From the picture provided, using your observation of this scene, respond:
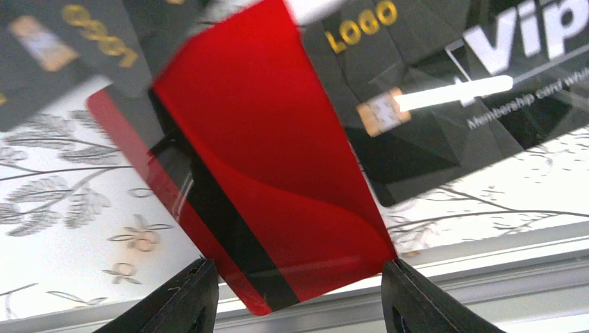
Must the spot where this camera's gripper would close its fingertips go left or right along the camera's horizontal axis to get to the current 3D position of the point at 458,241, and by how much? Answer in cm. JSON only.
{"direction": "right", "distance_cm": 4.8}

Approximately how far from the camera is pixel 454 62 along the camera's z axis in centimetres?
6.7

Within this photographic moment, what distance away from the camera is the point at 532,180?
0.08 metres

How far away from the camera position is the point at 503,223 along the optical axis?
89mm

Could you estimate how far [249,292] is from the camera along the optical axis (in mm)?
98

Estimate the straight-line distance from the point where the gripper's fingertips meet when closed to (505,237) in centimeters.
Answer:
6.9

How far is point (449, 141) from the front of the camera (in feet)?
0.25

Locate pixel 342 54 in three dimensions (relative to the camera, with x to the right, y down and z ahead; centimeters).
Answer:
(1.0, -2.5, 6.6)

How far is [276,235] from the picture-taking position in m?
0.09

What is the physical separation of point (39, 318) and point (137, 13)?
0.356 feet

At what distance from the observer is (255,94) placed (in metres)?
0.07

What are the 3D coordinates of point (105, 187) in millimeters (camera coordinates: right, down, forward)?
(-52, 6, 81)

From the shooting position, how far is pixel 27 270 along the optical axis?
93 millimetres

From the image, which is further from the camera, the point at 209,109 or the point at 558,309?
the point at 558,309

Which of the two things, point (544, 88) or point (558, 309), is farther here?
point (558, 309)

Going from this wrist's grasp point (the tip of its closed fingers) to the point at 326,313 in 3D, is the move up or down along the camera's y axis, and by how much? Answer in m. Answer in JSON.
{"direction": "down", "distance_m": 0.023}

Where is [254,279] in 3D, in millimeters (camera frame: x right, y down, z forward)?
(-13, 37, 96)

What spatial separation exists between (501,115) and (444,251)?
0.163 feet

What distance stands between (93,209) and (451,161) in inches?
3.89

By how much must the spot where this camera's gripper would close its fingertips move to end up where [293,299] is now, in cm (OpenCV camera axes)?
(-0.3, 1.0, 0.5)

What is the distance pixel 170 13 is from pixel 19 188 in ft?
0.21

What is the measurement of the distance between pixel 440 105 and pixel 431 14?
0.02 m

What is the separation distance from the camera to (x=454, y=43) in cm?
6.5

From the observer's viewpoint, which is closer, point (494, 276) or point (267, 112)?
point (267, 112)

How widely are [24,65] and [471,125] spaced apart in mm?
105
